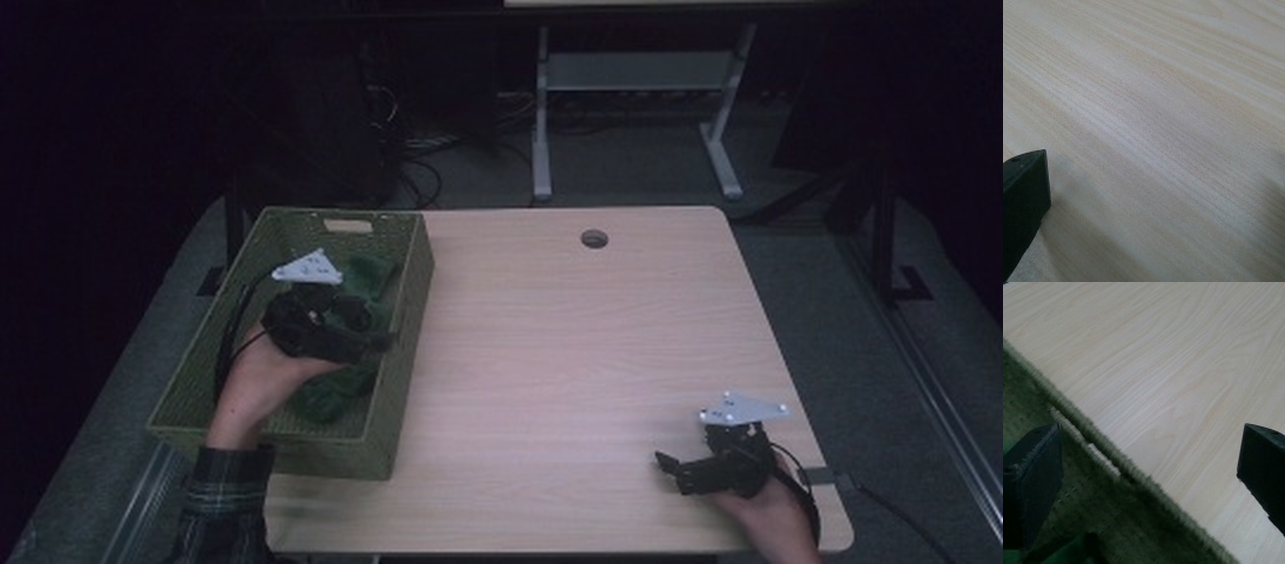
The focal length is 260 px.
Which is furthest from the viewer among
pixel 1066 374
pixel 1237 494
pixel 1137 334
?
pixel 1137 334

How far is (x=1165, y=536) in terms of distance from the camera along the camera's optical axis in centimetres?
17.8

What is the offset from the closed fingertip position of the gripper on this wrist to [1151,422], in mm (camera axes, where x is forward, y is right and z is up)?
(184, 6, 8)

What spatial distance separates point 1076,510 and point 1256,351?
32.7 cm

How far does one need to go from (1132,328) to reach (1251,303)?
8.57 inches

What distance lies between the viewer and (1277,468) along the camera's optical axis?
3.21 inches

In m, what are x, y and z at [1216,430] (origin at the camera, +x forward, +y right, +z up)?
(0.303, 0.084, -0.009)

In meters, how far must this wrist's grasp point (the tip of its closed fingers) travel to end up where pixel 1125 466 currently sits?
0.04

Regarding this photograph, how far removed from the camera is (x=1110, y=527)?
0.755 ft

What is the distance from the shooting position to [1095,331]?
0.36 metres

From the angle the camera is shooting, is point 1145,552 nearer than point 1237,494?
Yes

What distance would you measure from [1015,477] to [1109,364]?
0.29 metres

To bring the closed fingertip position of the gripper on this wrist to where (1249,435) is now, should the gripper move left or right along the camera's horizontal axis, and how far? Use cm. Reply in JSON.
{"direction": "right", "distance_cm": 3.6}

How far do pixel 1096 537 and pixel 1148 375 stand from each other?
0.678ft

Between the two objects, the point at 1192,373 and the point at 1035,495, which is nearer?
the point at 1035,495

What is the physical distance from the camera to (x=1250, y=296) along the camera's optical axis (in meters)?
0.45

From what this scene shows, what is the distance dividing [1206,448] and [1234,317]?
0.804ft

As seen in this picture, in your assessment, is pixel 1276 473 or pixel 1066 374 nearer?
pixel 1276 473

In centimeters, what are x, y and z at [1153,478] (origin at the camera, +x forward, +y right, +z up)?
(26.5, 1.0, -5.8)

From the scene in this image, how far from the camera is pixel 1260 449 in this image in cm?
8.9

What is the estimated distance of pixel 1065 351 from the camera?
0.34 metres

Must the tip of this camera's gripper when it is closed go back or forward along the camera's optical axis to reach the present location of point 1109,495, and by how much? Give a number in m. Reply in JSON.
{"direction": "forward", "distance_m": 0.123}

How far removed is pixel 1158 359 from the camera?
35.0cm

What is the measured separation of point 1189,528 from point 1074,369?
25.7 centimetres

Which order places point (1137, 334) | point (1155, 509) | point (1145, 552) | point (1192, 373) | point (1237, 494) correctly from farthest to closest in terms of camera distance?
point (1137, 334), point (1192, 373), point (1237, 494), point (1145, 552), point (1155, 509)

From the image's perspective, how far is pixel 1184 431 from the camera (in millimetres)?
297

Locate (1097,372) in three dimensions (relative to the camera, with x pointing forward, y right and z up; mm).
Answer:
(327, -60, 66)
